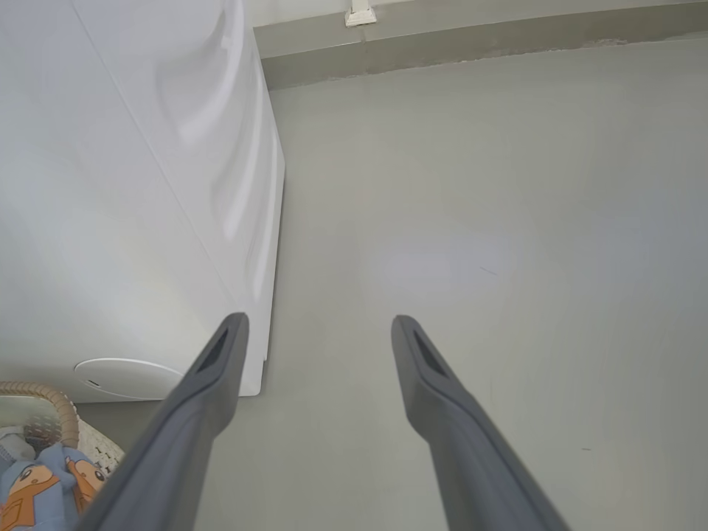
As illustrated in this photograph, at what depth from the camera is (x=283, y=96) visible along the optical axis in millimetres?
826

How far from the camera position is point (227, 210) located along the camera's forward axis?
1.047ft

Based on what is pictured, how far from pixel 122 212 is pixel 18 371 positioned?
257mm

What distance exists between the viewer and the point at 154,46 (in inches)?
8.03

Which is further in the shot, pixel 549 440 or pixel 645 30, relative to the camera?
pixel 645 30

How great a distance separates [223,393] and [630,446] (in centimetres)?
40.1

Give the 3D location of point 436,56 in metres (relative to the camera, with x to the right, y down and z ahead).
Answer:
(0.184, -0.468, 0.837)

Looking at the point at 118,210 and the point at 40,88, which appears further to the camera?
the point at 118,210

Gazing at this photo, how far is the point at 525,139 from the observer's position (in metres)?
0.646

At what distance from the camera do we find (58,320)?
22.7 cm

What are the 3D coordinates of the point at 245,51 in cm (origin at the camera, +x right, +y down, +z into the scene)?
(-12.9, -25.6, 42.0)

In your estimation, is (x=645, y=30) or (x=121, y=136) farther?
(x=645, y=30)

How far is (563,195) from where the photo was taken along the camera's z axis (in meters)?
0.553

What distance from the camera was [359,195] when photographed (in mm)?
588

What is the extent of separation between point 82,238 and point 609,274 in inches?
20.65

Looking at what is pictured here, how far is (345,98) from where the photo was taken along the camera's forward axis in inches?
31.31

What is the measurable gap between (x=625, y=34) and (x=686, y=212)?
0.550 metres
